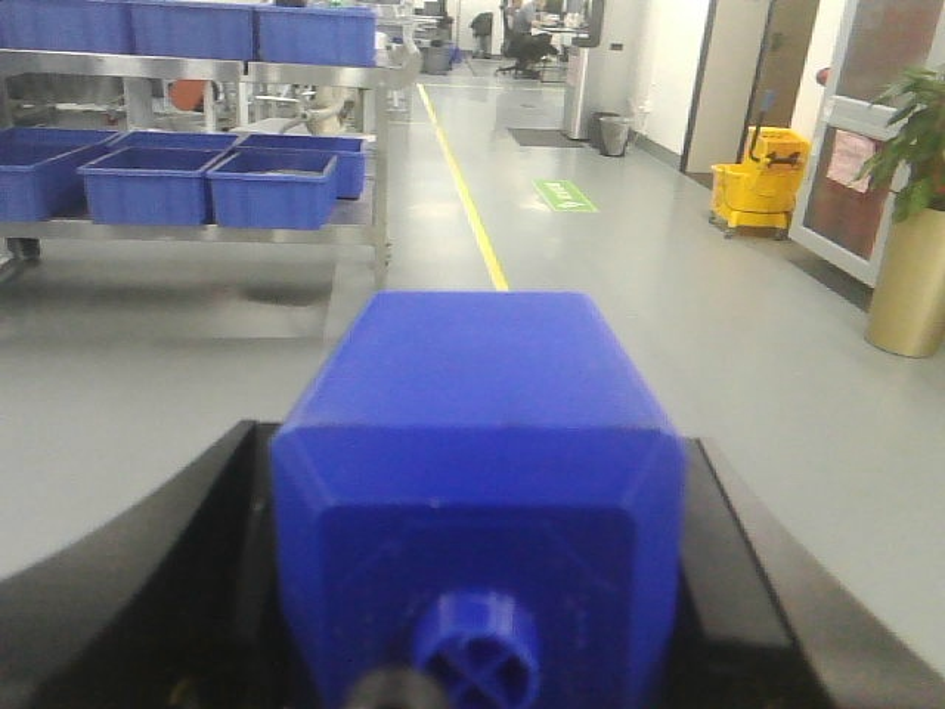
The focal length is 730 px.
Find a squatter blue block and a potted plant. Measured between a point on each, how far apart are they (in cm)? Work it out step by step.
Squatter blue block: at (477, 464), depth: about 7.4 cm
Potted plant: at (907, 310), depth: about 245.7 cm
Offset in the image plane: about 150.9 cm
Depth offset = 245.7 - 7.4 = 238.3 cm
Total distance = sqrt(offset in the image plane^2 + depth offset^2) = sqrt(150.9^2 + 238.3^2) = 282.1 cm
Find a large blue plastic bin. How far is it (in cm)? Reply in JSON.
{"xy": [263, 188], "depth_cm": 215.8}
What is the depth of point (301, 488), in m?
0.073
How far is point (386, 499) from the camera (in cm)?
7.0
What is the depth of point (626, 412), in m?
0.080
